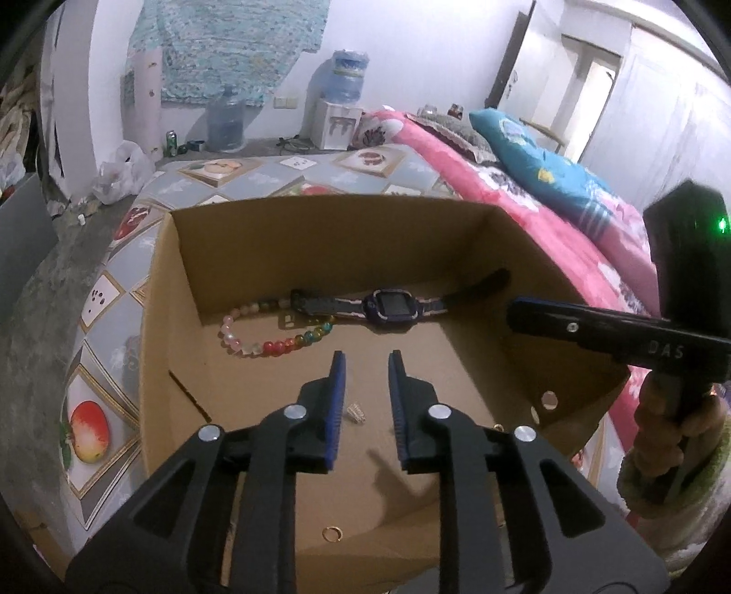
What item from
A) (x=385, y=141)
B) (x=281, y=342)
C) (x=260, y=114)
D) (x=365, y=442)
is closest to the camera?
(x=365, y=442)

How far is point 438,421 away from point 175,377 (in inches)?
5.09

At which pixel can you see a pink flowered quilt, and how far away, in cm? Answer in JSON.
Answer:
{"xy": [480, 178], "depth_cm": 55.2}

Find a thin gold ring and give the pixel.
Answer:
(331, 533)

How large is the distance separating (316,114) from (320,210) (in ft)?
6.553

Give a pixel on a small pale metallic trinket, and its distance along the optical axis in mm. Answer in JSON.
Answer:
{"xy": [356, 412], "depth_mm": 206}

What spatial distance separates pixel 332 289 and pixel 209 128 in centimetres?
194.5

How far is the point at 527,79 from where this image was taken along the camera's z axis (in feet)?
5.750

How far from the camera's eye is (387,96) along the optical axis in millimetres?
1776

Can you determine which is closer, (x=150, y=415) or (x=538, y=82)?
(x=150, y=415)

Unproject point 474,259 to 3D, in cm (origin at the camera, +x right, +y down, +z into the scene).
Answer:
(12.3, -3.6, 30.5)

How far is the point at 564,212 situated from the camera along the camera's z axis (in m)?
0.575

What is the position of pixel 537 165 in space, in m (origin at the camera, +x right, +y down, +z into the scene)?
(0.462, -0.342, 0.609)

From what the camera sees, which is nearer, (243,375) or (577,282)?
(243,375)

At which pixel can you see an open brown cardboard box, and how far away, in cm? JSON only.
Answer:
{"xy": [320, 255], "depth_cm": 23.5}

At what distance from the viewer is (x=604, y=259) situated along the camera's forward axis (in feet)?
1.598

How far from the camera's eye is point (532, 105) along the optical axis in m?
2.046

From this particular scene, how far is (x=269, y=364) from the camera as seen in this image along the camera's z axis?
21.6cm

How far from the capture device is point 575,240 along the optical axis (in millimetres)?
503

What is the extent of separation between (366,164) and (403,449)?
21.06 inches

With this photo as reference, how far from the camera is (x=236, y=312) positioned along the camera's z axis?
23.5 centimetres
